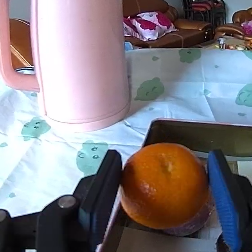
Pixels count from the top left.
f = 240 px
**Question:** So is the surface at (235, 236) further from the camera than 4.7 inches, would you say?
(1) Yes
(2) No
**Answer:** 2

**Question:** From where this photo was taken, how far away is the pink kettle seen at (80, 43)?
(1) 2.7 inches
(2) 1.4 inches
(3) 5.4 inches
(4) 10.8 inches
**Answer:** 4

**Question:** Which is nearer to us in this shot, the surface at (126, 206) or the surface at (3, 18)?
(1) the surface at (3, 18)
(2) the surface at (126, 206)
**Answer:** 2

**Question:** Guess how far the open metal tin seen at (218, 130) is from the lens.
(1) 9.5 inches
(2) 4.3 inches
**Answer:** 1

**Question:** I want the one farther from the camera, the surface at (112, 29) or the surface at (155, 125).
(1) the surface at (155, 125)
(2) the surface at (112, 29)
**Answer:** 2

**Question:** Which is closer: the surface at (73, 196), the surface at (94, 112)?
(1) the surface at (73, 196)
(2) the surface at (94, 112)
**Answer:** 1

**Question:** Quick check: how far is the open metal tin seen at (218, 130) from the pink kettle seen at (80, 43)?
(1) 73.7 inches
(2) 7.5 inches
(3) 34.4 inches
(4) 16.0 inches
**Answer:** 2

